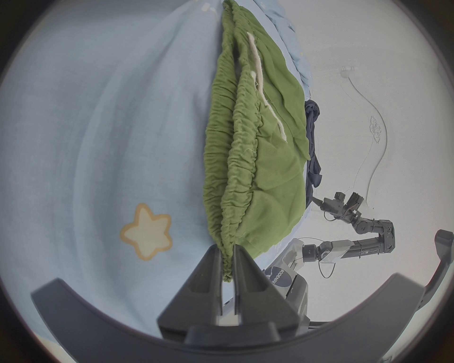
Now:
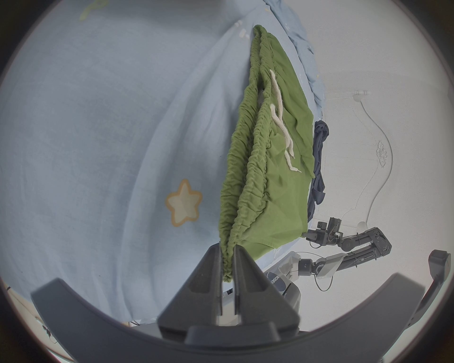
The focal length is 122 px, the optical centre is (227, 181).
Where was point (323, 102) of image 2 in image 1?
[310, 82]
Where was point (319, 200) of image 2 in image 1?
[316, 183]
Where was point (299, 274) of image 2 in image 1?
[304, 260]
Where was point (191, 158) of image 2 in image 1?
[144, 174]
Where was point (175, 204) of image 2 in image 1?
[135, 237]
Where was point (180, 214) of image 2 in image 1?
[147, 246]
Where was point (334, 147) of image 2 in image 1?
[326, 126]
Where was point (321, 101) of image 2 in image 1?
[308, 80]
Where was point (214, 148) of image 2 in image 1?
[176, 152]
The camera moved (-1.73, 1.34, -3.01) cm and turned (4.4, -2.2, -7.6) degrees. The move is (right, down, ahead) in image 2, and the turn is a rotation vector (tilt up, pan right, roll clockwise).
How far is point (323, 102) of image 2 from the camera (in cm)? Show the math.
Match in image 1: (310, 82)
Lens distortion: too large to triangulate
Depth by eye ≈ 64.8 cm
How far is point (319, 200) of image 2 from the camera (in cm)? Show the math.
Match in image 1: (316, 183)
Lens distortion: too large to triangulate
Depth by eye ≈ 60.0 cm
